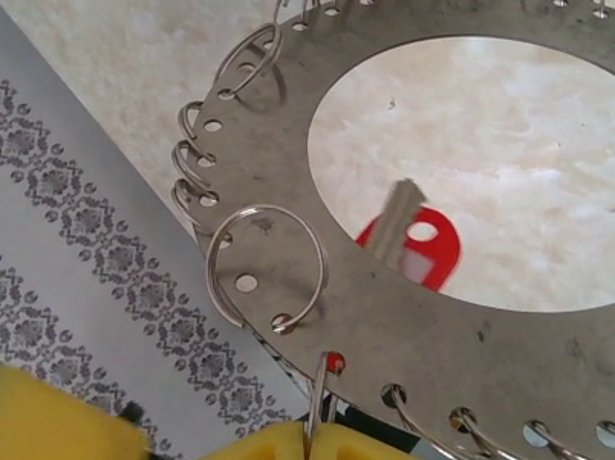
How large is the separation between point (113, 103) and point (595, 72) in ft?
1.612

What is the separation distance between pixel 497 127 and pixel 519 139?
12mm

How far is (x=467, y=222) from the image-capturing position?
34.5cm

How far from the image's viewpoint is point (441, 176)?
0.335 m

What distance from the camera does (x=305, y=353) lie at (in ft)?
0.351

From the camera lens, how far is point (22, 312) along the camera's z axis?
68.0cm

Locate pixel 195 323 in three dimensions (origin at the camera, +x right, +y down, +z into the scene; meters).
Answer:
(-0.143, 0.118, 0.765)

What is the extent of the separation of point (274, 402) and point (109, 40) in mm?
498

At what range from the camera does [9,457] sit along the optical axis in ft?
0.349

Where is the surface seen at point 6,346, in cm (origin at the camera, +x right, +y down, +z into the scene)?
(-33.6, 13.0, 66.7)

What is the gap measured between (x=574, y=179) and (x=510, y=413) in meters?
0.201

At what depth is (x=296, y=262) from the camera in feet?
0.387

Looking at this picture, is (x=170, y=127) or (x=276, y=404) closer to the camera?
(x=170, y=127)

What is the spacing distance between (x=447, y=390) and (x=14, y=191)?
698 millimetres

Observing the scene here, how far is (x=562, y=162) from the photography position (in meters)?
0.271

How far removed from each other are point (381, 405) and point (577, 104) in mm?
194

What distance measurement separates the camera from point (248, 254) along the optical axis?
4.66 inches

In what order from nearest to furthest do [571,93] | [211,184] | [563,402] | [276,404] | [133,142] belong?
[563,402]
[211,184]
[571,93]
[133,142]
[276,404]

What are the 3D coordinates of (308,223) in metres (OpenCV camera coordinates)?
(0.000, -0.001, 0.121)

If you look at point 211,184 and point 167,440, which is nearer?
point 211,184

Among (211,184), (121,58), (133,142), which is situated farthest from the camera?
(133,142)

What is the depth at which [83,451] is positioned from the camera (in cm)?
10.8

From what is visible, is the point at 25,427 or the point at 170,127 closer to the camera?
the point at 25,427
